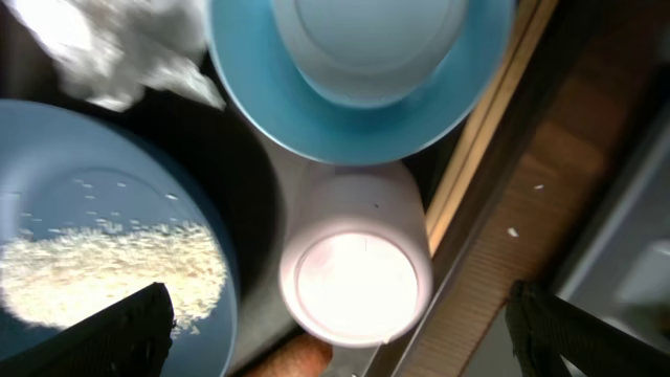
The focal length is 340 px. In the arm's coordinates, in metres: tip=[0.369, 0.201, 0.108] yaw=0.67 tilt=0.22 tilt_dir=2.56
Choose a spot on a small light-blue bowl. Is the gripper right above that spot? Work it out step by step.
Small light-blue bowl: pixel (338, 135)
Spot straight below the gripper: (337, 262)
Gap right in the image ≈ -0.002 m
Gap up in the image ≈ 0.042 m
Image right, in the arm's axes = (cos(yaw), sin(yaw)) = (cos(0.67), sin(0.67)) = (0.784, 0.621)
Image up, in the arm's axes = (-sin(yaw), cos(yaw)) = (-0.621, 0.784)
Move = gap right × image right + gap up × image up = -0.002 × (0.784, 0.621) + 0.042 × (-0.621, 0.784) = (-0.028, 0.032) m
New position = tip + move = (0.369, 0.201) + (-0.028, 0.032) = (0.341, 0.233) m
Length of the move = √((-0.028)² + 0.032²) = 0.043 m
Lined up (within 0.02 m)? 0.043 ≥ 0.02, so no
